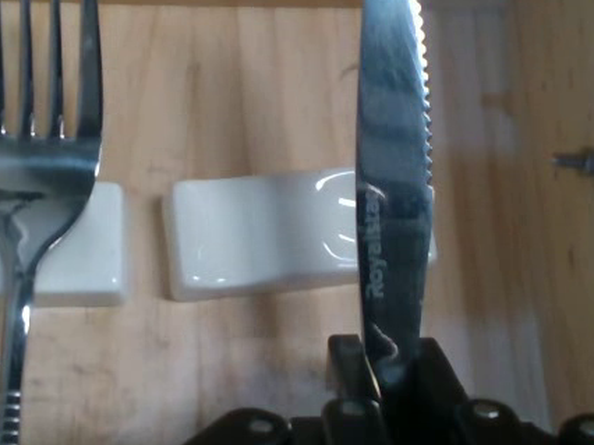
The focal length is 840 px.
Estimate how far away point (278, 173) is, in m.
0.24
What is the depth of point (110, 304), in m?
0.24
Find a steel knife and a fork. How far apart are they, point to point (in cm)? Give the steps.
Steel knife: pixel (396, 191), depth: about 16.7 cm
Fork: pixel (34, 180), depth: about 22.2 cm
Gap in the image plane: about 8.5 cm
Depth gap = 22.2 - 16.7 = 5.5 cm
Distance = sqrt(gap in the image plane^2 + depth gap^2) = sqrt(8.5^2 + 5.5^2) = 10.1 cm
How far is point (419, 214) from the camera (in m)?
0.17
